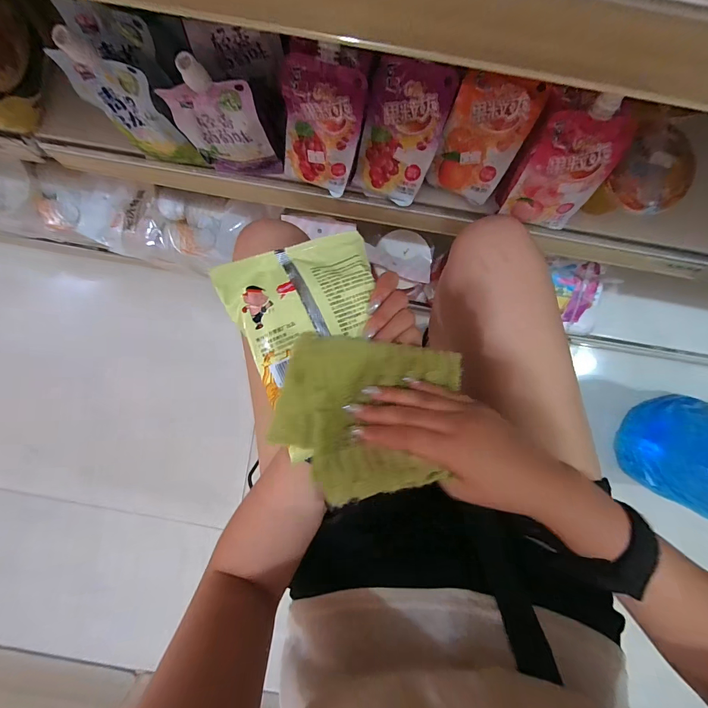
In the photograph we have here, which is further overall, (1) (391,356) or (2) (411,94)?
(2) (411,94)

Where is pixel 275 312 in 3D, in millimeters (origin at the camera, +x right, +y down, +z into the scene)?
(-66, -35, 291)

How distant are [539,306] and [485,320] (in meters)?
0.056

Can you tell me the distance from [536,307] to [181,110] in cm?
38.9

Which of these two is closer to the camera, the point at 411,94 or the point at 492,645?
the point at 492,645

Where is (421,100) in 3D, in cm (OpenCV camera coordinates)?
(6.6, -24.7, 34.1)

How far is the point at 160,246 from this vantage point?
58.4 centimetres

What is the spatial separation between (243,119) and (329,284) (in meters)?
0.181

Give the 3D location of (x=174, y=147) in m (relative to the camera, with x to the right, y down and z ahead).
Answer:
(-0.194, -0.222, 0.376)

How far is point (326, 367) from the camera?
0.270 metres

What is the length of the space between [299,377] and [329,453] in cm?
6.3

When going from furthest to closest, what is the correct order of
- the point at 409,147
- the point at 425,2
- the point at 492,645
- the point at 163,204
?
the point at 163,204, the point at 409,147, the point at 492,645, the point at 425,2

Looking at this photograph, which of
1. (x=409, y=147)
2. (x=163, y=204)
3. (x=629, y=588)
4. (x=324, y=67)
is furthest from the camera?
(x=163, y=204)

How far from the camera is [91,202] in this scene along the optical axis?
0.612 meters

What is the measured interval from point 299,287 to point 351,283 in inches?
1.79

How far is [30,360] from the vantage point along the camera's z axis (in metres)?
1.063

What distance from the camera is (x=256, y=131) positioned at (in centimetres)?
34.2

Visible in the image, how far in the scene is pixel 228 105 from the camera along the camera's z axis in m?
0.316

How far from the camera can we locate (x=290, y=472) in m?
0.330

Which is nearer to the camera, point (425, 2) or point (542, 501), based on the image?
point (425, 2)

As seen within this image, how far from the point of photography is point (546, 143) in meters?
0.331

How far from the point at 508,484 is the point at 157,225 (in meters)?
0.621

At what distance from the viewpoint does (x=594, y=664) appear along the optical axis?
0.289 m
